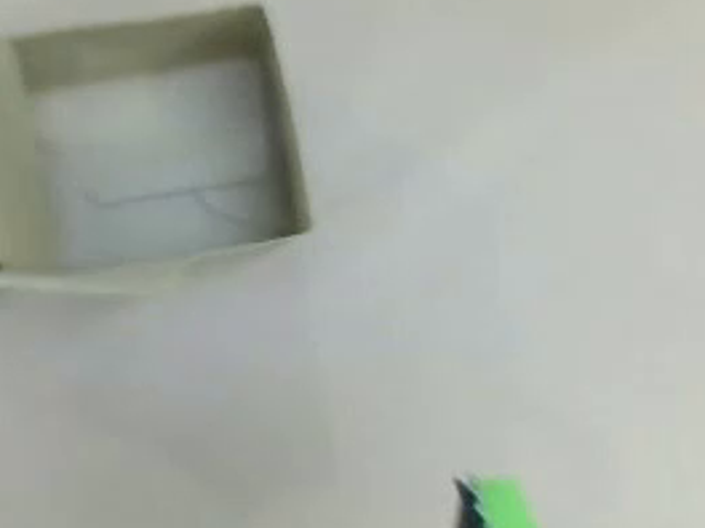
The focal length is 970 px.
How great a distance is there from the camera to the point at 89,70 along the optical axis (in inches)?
15.16

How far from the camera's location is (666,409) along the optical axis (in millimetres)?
433

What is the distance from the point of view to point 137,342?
407 millimetres

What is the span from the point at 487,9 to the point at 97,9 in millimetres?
174

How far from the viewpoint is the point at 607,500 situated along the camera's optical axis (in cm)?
43.0

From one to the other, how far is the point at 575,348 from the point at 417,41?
15.2 cm

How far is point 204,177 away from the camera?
411mm

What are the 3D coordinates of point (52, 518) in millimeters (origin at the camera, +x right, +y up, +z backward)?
(-130, -113, -402)

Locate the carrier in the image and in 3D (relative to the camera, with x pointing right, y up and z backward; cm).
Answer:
(140, 137), at (-9.0, 5.5, -40.8)

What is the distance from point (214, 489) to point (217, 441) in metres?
0.021

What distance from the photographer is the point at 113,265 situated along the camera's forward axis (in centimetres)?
40.6

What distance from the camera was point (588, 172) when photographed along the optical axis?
43.0 cm

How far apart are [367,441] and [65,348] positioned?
0.137 metres

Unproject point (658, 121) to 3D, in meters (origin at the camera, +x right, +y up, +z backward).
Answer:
(0.144, 0.065, -0.434)

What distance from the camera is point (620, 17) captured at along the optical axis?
432mm
